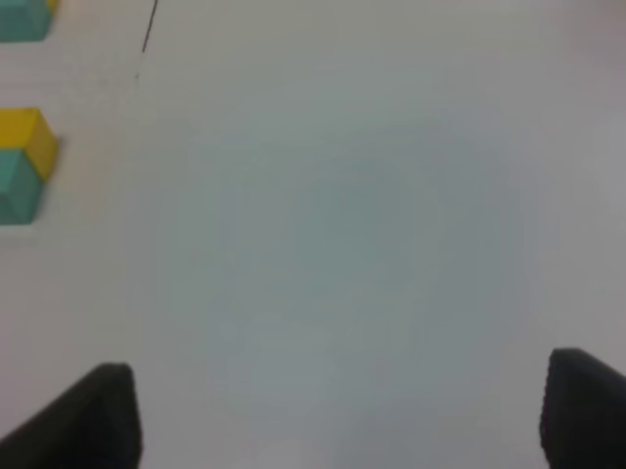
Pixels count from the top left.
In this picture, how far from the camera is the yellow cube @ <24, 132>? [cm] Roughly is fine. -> 43 centimeters
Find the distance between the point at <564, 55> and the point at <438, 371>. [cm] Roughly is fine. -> 33 centimeters
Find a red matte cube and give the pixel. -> no red matte cube in this image
